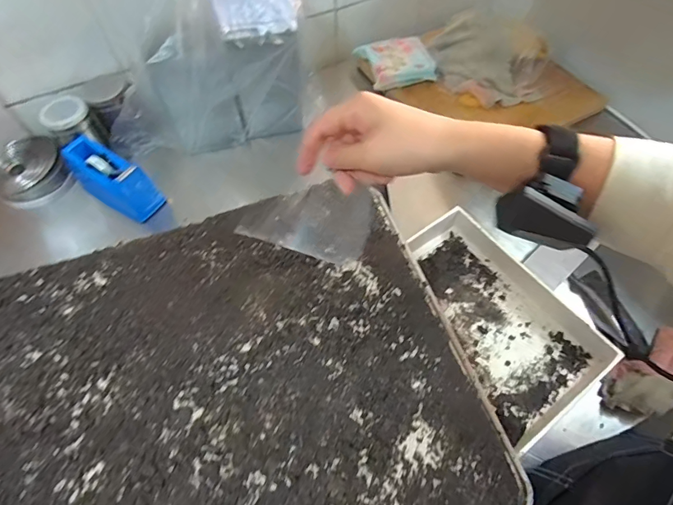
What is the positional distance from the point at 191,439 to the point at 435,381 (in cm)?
20.8

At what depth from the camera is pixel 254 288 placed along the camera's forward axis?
0.403 meters

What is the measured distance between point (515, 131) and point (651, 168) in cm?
9.8

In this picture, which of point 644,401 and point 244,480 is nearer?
point 244,480

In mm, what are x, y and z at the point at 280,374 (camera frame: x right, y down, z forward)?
(-48, 106, 358)

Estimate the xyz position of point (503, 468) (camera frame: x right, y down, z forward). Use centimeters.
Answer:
(12.8, 16.5, 31.2)

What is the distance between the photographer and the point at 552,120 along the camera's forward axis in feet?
2.486

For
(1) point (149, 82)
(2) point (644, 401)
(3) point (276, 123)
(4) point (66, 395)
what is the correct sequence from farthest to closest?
(3) point (276, 123)
(1) point (149, 82)
(2) point (644, 401)
(4) point (66, 395)

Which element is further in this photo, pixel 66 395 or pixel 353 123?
pixel 66 395

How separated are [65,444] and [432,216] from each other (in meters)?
0.709

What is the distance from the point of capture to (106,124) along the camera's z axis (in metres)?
0.715

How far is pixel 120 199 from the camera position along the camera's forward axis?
641 millimetres

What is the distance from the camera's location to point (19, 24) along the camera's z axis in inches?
23.35

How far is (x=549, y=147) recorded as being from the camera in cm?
30.1

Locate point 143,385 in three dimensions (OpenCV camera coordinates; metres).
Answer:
(-0.167, 0.115, 0.359)

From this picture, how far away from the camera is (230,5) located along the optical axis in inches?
21.12

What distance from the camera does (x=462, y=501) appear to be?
0.307 meters

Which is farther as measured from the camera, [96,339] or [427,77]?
[427,77]

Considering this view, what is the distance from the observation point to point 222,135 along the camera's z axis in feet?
2.361

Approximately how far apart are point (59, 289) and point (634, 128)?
3.038 ft

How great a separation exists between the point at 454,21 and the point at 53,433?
33.05 inches

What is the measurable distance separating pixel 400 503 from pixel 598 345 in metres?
0.364

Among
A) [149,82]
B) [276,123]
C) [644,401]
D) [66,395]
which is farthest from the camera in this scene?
[276,123]
